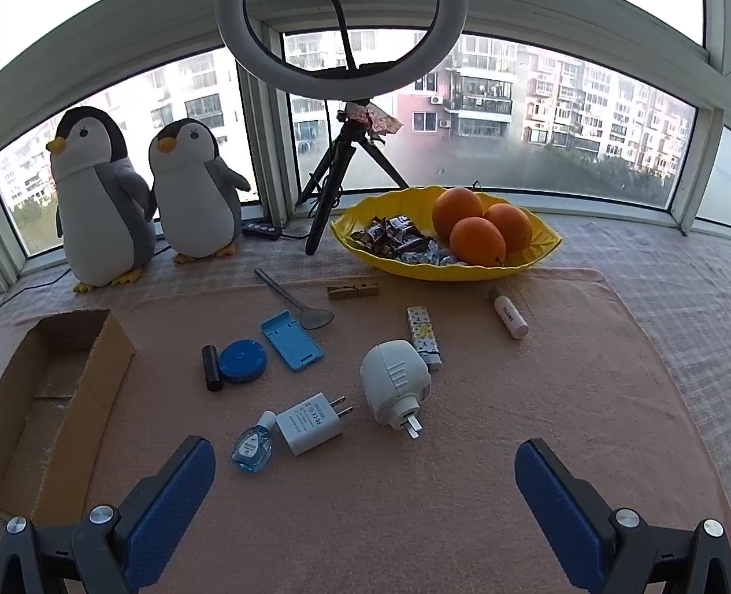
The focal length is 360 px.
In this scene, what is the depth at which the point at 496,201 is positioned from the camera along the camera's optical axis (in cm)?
51.8

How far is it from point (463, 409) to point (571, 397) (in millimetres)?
117

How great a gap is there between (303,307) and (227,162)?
31.9 cm

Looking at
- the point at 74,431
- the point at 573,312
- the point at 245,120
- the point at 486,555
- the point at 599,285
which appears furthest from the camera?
the point at 245,120

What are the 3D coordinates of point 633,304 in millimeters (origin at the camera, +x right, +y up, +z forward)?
(382, 0, 406)

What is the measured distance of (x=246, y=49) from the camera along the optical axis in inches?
12.26

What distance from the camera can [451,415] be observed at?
29.8 cm

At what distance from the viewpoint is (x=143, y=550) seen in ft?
0.178

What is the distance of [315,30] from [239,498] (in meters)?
0.580

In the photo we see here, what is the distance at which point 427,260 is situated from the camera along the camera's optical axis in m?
0.420

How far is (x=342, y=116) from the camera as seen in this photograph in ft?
1.365

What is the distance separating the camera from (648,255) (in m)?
0.512

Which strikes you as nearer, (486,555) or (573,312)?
(486,555)

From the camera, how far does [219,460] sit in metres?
0.268

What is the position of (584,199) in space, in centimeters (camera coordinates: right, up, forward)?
(45.3, 21.6, 62.5)

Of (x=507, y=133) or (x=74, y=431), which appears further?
(x=507, y=133)

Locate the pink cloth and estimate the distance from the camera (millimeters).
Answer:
(363, 542), 216 millimeters

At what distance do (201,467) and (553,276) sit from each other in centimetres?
48.2
